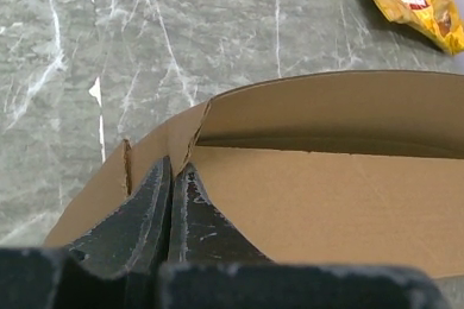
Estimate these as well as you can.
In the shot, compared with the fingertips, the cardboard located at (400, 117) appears higher.
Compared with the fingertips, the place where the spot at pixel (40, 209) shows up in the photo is lower.
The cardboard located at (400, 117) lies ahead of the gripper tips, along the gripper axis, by 59 mm.
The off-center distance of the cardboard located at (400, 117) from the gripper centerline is 102 mm right.
